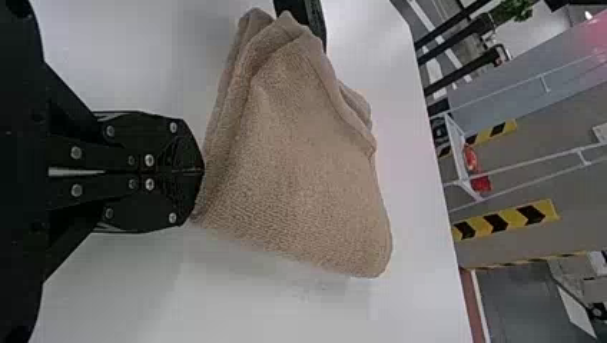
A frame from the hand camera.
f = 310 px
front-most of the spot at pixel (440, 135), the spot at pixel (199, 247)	the spot at pixel (199, 247)
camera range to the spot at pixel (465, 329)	413 millimeters
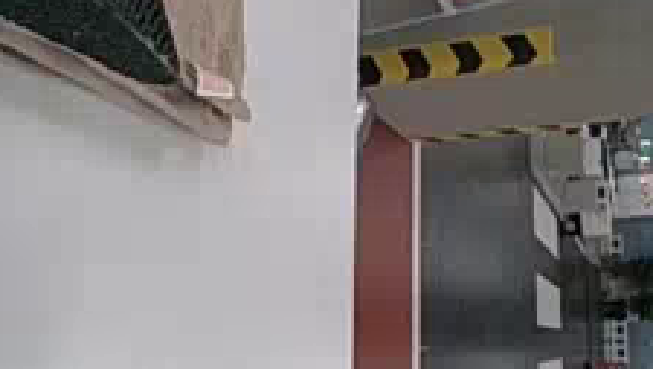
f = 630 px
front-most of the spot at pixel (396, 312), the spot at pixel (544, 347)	the spot at pixel (396, 312)
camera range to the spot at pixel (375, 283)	2729 millimeters
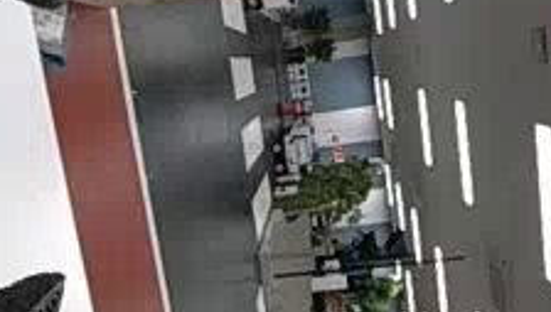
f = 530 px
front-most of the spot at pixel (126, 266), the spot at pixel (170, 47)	the spot at pixel (126, 266)
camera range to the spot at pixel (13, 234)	503 millimeters
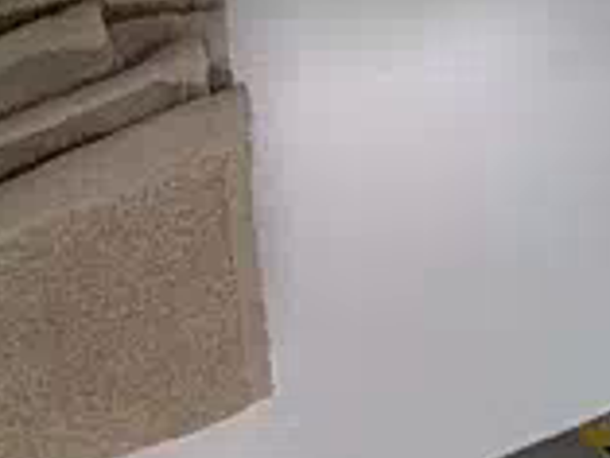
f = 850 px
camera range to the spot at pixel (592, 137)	385 millimeters
